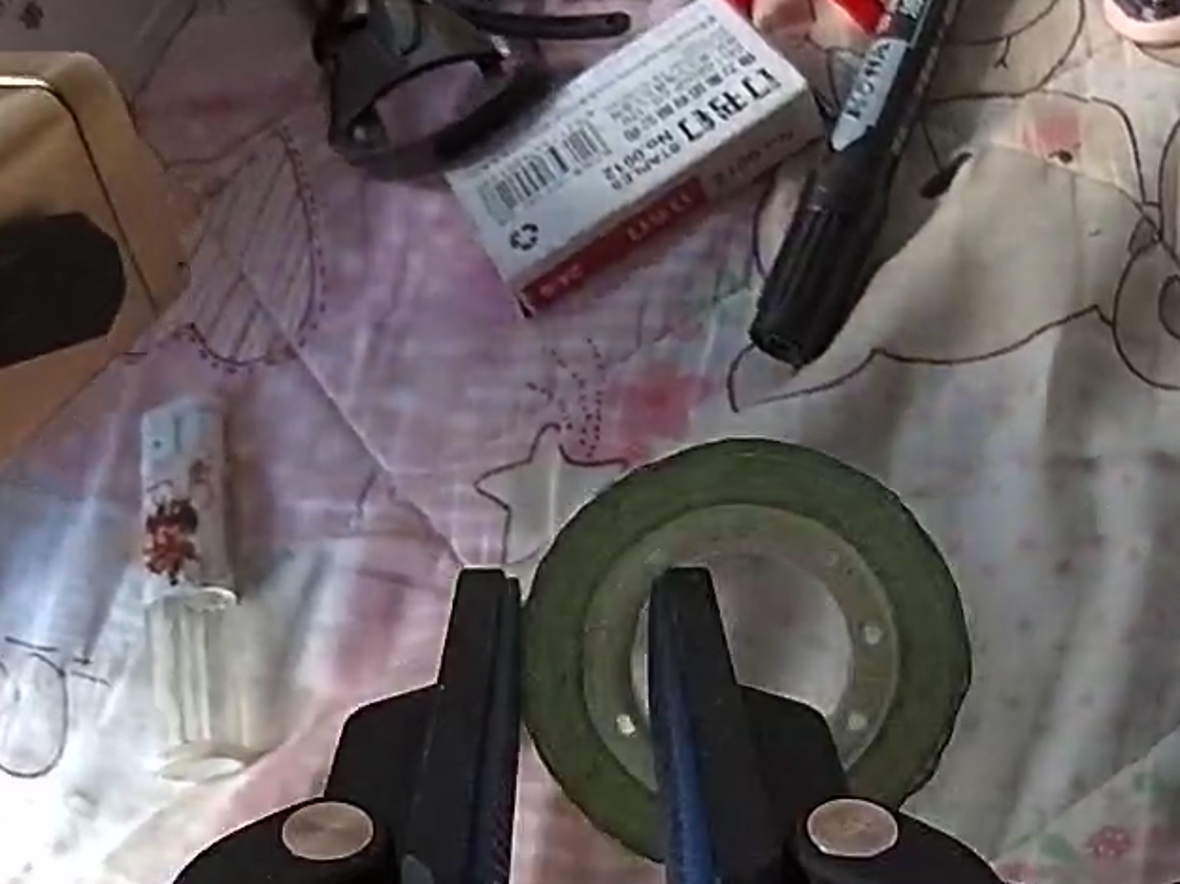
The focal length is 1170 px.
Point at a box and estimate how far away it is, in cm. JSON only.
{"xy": [694, 106], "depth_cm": 22.1}
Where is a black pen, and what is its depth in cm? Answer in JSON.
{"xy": [809, 293], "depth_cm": 19.8}
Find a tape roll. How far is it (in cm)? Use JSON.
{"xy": [798, 506], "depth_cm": 13.1}
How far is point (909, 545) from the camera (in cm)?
12.6
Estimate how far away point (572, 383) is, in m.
0.215
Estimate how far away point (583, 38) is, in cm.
26.0
